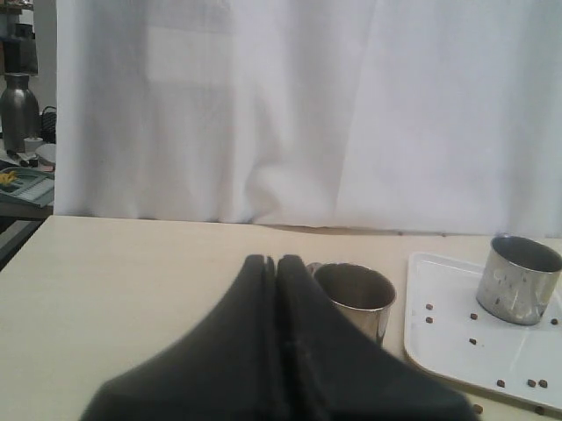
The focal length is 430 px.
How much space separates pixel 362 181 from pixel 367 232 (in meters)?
0.092

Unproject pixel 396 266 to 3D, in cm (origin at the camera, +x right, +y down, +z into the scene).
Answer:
(17.0, 11.0, 62.9)

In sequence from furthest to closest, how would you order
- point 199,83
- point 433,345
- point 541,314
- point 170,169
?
point 170,169
point 199,83
point 541,314
point 433,345

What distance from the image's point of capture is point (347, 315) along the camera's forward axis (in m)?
0.395

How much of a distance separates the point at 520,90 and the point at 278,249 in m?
0.452

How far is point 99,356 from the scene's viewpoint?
0.412 meters

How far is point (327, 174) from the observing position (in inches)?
26.73

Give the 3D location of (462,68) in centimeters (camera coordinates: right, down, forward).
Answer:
(27.8, -18.5, 66.1)

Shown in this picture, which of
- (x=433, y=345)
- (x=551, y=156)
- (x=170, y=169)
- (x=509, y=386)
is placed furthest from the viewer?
(x=551, y=156)

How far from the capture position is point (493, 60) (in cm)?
66.3

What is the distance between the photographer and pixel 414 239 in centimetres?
72.1

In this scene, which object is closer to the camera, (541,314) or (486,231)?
(541,314)

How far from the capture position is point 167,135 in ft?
2.100

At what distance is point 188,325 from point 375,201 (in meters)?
0.374

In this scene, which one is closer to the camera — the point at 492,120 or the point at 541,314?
the point at 541,314

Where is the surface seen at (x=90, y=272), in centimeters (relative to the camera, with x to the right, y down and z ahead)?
(-23.4, 10.1, 54.0)

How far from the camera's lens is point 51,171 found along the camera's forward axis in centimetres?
84.1

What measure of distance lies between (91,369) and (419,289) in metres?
0.396

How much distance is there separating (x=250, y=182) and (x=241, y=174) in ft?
0.066

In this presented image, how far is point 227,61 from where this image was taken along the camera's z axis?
1.994 ft

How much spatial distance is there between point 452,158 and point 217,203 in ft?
1.272

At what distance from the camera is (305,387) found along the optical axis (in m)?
0.057

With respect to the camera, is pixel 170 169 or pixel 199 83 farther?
pixel 170 169
